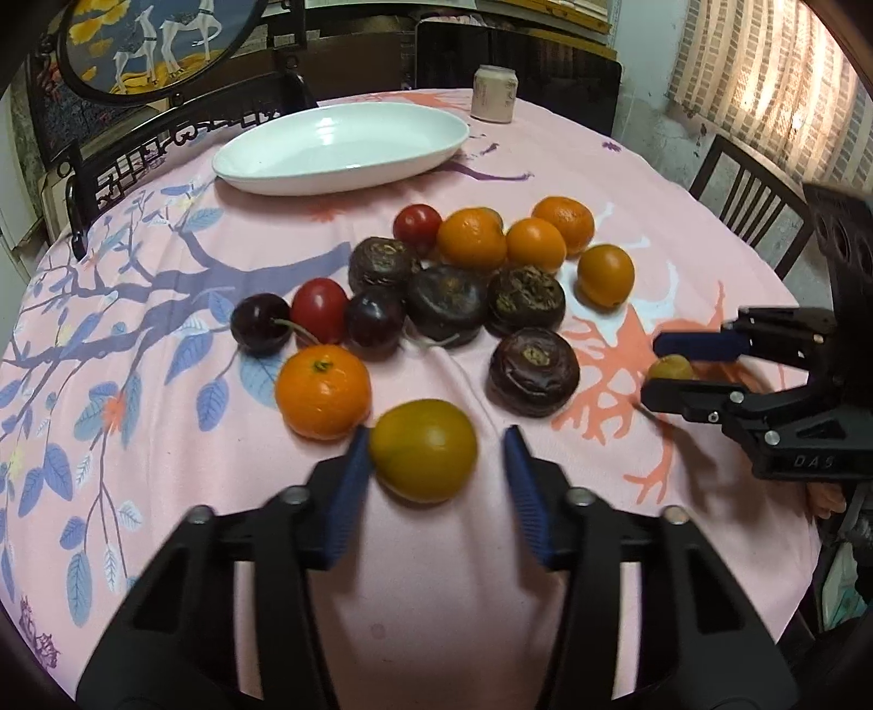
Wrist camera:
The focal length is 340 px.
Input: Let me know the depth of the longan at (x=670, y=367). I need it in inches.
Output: approx. 5 inches
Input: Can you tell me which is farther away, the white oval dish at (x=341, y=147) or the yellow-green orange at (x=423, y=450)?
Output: the white oval dish
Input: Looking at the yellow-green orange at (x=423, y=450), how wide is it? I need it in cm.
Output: approx. 3 centimetres
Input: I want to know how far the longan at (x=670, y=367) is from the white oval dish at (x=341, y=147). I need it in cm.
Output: approx. 35 centimetres
